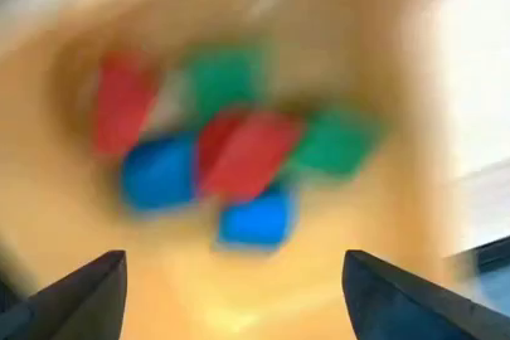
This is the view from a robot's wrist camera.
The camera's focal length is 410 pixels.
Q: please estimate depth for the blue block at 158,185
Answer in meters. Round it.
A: 0.19 m.
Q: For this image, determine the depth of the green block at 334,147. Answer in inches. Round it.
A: 7 in.
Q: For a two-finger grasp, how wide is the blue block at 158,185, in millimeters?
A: 32 mm.
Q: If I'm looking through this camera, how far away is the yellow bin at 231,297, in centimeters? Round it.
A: 24 cm.
